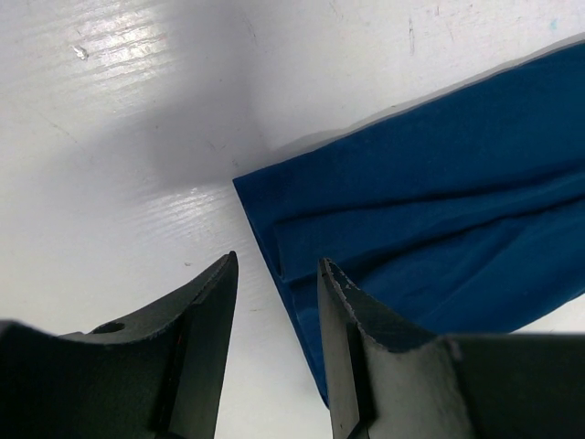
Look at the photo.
What's the range from the camera to pixel (262, 130), in inches? Roughly is fine. 7 inches.
How far does pixel (197, 188) lie from the point of view of this shot, in inches? Roughly is fine. 7 inches.
is pixel (564, 320) nearer to camera compared to pixel (245, 151) No.
dist pixel (289, 41) to pixel (564, 320), in inches? Roughly is fine. 14 inches.
Could you estimate how far pixel (115, 230) is from the camera, in inches? Roughly is fine. 7 inches.
Estimate the distance that separates pixel (262, 130) and pixel (115, 230). I need it in inches. Roughly is fine. 4 inches.
What depth does the camera see pixel (92, 79) at, in inches? Roughly is fine. 6 inches.
